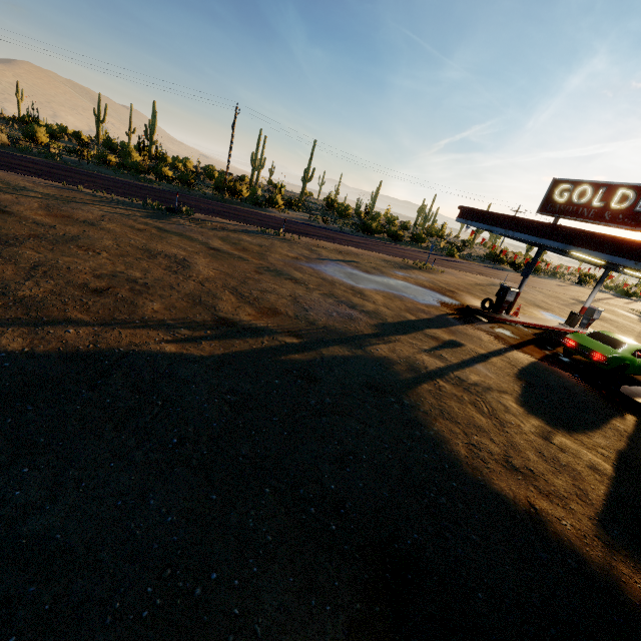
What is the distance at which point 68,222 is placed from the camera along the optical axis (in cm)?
1227

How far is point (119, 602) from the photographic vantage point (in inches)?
111

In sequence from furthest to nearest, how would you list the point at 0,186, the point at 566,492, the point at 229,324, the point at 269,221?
the point at 269,221 → the point at 0,186 → the point at 229,324 → the point at 566,492

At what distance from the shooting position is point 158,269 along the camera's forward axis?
10344 millimetres

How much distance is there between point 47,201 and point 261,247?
9.38 meters

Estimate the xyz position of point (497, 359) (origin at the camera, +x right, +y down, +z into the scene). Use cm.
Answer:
(607, 132, 1101)

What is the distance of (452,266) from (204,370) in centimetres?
2880

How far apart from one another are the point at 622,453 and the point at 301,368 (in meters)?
7.71

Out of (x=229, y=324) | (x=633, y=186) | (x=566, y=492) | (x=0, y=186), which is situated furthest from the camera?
(x=0, y=186)

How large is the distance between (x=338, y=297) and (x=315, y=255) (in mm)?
6755

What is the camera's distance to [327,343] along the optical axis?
8688mm

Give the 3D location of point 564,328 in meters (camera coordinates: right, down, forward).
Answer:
(14.37, 0.44, 18.89)

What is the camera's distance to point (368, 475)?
485 centimetres

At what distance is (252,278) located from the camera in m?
12.0

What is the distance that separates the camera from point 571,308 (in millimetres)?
27516

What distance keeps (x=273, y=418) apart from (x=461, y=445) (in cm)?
365

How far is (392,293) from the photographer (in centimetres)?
1548

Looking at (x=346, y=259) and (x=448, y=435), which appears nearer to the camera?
(x=448, y=435)

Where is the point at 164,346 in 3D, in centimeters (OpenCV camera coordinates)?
(-320, 53, 659)

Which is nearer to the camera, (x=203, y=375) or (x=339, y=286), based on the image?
(x=203, y=375)

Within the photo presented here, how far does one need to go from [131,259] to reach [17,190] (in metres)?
8.97

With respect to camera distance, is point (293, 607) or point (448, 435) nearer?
point (293, 607)

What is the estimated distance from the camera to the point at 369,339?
964cm
